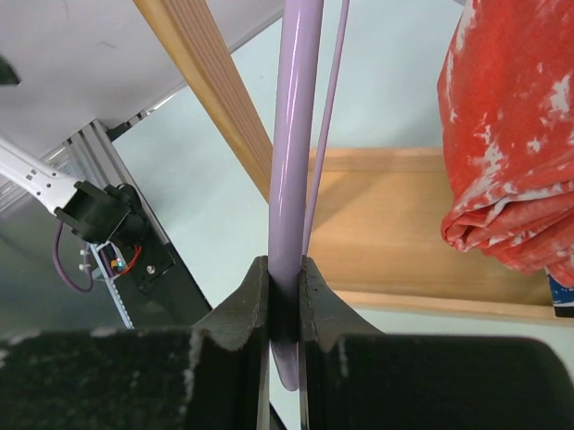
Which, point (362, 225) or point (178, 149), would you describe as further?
point (178, 149)

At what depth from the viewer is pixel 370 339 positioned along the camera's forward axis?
3.3cm

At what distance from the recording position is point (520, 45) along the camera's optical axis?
0.247 metres

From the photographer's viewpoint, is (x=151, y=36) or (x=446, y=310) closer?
(x=446, y=310)

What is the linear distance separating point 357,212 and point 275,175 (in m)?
0.473

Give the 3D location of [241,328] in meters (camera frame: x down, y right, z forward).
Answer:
(0.024, -0.009, 0.075)

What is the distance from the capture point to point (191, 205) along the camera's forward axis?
652mm

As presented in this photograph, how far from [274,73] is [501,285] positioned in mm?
553

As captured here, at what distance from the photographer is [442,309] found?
1.466ft

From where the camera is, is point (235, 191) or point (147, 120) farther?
point (147, 120)

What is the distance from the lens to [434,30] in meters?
0.681

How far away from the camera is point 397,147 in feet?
1.792

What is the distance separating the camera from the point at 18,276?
2.208 feet

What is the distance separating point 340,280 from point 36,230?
600mm

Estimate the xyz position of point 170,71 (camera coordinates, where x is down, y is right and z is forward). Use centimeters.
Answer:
(-31.6, -25.8, 80.1)

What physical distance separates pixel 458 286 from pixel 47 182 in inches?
23.67

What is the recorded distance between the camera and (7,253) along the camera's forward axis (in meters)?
0.701
